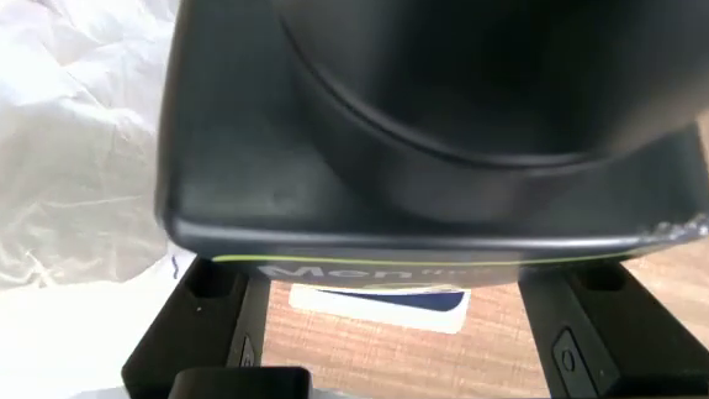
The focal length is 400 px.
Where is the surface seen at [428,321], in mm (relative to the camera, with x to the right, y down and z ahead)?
(40, 66, 217)

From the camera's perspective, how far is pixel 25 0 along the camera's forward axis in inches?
8.73

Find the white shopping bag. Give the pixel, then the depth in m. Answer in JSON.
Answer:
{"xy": [57, 134], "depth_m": 0.229}

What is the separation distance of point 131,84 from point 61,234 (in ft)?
0.34

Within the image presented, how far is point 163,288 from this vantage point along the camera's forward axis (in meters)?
0.24

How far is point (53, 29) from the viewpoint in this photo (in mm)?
227

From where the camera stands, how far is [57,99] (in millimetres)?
228

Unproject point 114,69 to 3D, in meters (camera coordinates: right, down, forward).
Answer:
(-0.144, -0.077, 0.233)

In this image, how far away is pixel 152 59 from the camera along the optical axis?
0.772 feet

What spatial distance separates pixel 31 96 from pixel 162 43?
8.0 centimetres

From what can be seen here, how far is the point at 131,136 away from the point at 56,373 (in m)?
0.15

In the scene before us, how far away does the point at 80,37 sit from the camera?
0.23 metres

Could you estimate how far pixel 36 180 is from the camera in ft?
0.79

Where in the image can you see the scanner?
[377, 304]

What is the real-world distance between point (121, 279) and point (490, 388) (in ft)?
0.79

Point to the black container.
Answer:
(439, 109)

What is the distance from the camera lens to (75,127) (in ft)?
0.76
